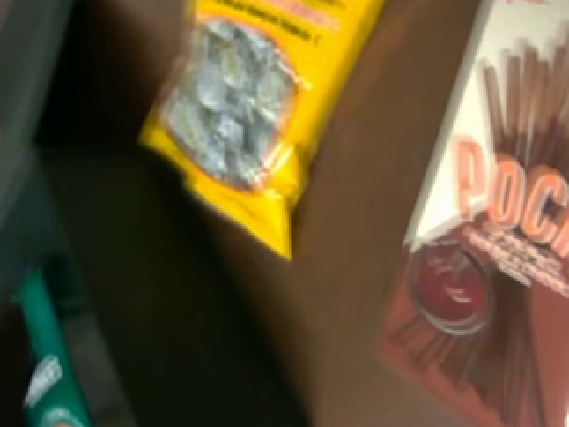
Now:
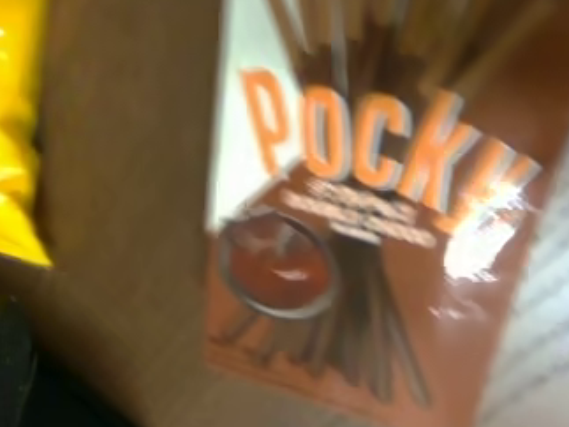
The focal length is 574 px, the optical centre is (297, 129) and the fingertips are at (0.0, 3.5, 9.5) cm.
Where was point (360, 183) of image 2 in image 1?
[524, 234]
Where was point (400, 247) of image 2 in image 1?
[544, 293]
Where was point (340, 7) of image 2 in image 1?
[534, 107]
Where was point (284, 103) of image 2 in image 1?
[481, 165]
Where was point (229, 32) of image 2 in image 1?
[454, 110]
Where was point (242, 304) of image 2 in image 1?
[416, 312]
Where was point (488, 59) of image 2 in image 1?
out of view
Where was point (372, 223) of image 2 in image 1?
[527, 268]
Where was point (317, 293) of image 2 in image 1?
[475, 316]
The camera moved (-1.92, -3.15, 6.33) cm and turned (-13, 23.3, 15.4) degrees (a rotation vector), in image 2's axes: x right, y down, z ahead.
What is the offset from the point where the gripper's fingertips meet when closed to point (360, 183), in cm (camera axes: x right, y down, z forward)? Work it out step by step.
Same point in image 1: (524, 234)
Lens distortion: small
Corrected for the turn = (524, 234) rotated by (13, -23.3, -15.4) degrees = (282, 71)
Disparity in y = 71 - 183 = -112 px
Pixels from centre = 71 - 129 = -58 px
Depth = (focal length * move down - pixels from centre * move ahead) / disparity = (574 * (-3.15) - (-58) * 6.33) / (-112) = (-1808.1 - (-367.14)) / (-112) = -1440.96 / (-112) = 12.9 cm
Right of the camera = (x - centre x) * depth / focal length = (360 - 297) * 12.9 / 574 = 1.4 cm
Down from the camera = (y - centre y) * depth / focal length = (183 - 129) * 12.9 / 574 = 1.2 cm
From the fingertips = (right, down, depth) - fingertips = (1.4, 1.2, 12.9) - (0.0, 3.5, 9.5) = (1.4, -2.3, 3.4) cm
Between the fingers? no
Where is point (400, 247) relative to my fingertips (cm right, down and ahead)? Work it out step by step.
Same point in image 1: (544, 293)
Lens distortion: small
Corrected for the turn = (544, 293) rotated by (13, -23.3, -15.4) degrees = (309, 117)
Disparity in y = 117 - 247 = -130 px
Pixels from centre = 117 - 129 = -12 px
Depth = (focal length * move down - pixels from centre * move ahead) / disparity = (574 * (-3.15) - (-12) * 6.33) / (-130) = (-1808.1 - (-75.96)) / (-130) = -1732.14 / (-130) = 13.3 cm
Right of the camera = (x - centre x) * depth / focal length = (400 - 297) * 13.3 / 574 = 2.4 cm
Down from the camera = (y - centre y) * depth / focal length = (247 - 129) * 13.3 / 574 = 2.7 cm
From the fingertips = (right, down, depth) - fingertips = (2.4, 2.7, 13.3) - (0.0, 3.5, 9.5) = (2.4, -0.8, 3.8) cm
Between the fingers? no
